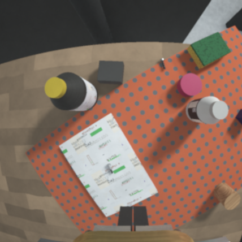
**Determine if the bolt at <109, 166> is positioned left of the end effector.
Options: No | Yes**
Yes

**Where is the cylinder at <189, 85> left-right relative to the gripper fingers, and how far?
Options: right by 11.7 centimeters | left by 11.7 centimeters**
right by 11.7 centimeters

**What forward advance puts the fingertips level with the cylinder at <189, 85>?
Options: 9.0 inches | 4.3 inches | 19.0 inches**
9.0 inches

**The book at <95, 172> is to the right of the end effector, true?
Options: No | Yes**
No

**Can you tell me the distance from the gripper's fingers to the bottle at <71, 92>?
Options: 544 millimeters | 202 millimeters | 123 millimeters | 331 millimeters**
202 millimeters

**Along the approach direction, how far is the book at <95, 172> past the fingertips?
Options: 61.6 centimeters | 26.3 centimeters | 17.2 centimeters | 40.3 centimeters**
26.3 centimeters

